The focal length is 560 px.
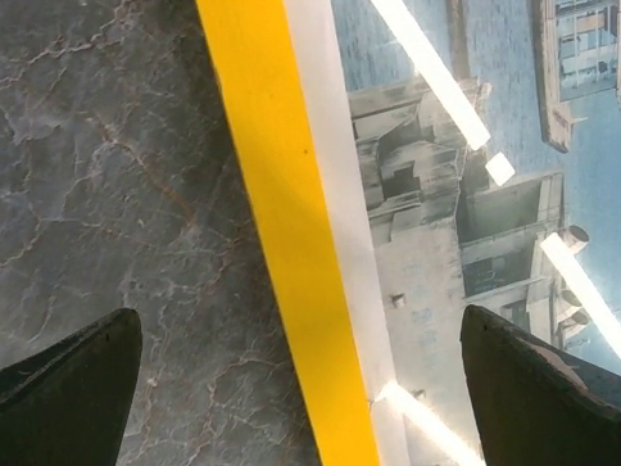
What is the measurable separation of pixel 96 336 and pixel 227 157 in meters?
0.069

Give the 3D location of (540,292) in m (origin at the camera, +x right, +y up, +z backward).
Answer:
(0.082, -0.021, -0.198)

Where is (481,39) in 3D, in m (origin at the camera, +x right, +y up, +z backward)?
(0.049, 0.055, -0.160)

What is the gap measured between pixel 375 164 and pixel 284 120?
0.034 m

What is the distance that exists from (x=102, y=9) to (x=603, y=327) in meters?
0.202

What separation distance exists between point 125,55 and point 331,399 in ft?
0.406

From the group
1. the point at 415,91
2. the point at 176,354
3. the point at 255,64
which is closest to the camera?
the point at 255,64

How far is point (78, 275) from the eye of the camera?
0.169 meters

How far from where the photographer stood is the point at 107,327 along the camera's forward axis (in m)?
0.124

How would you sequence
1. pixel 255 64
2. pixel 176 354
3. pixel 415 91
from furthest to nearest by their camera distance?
pixel 176 354 → pixel 415 91 → pixel 255 64

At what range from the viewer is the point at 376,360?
192 millimetres

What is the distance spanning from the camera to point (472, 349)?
0.137m

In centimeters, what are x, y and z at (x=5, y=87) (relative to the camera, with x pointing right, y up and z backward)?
(-8.1, 3.8, -14.7)

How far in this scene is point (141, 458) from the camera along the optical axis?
0.199 meters

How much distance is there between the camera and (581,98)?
0.570 ft

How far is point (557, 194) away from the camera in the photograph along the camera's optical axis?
18.4 cm

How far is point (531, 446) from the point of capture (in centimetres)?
10.2

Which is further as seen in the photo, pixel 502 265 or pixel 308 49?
pixel 502 265

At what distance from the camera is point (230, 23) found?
0.138 metres

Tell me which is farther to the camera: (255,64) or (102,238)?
(102,238)

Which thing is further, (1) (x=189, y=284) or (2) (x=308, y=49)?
(1) (x=189, y=284)

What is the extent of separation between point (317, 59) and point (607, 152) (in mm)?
102

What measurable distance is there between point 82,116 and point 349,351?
107mm
